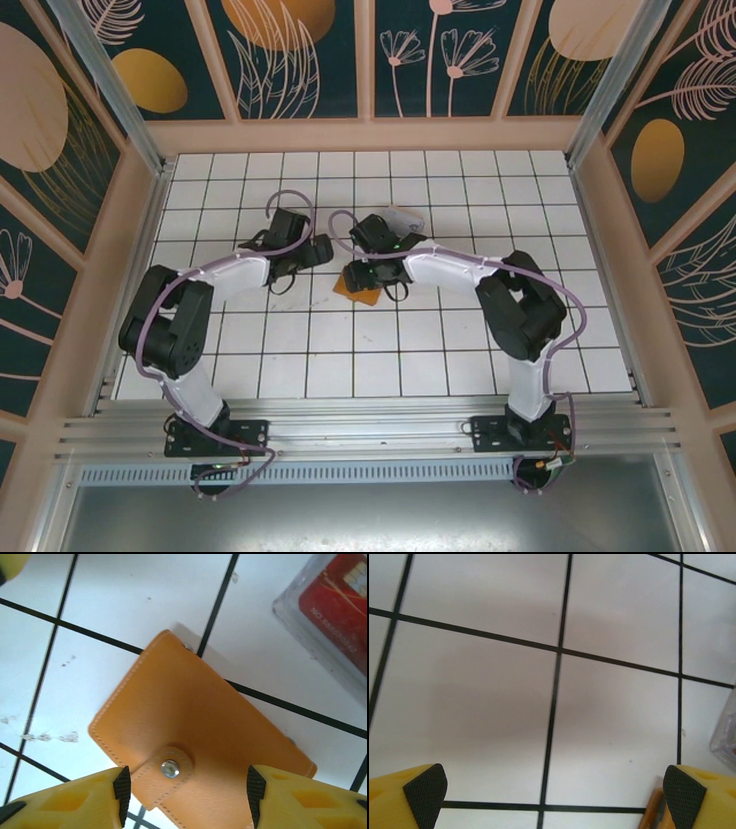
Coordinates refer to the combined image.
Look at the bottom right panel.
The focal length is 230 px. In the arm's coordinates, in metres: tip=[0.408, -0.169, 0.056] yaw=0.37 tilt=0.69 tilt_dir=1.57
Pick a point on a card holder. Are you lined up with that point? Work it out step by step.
Card holder: at (654, 809)
Going straight down, the gripper lands at: (531, 761)
Error right in the picture ≈ 0.085 m
Error up in the picture ≈ -0.034 m
Picture right, in the arm's axes = (cos(yaw), sin(yaw)) = (cos(0.37), sin(0.37)) = (0.932, 0.362)
Picture up, in the arm's axes = (-sin(yaw), cos(yaw)) = (-0.362, 0.932)
Move = error right × picture right + error up × picture up = 0.085 × (0.932, 0.362) + (-0.034) × (-0.362, 0.932) = (0.092, -0.001) m
New position = tip + move = (0.408, -0.169) + (0.092, -0.001) = (0.500, -0.170) m
Length of the move = √(0.092² + (-0.001)²) = 0.092 m
Lined up (within 0.02 m)? 0.092 ≥ 0.02, so no
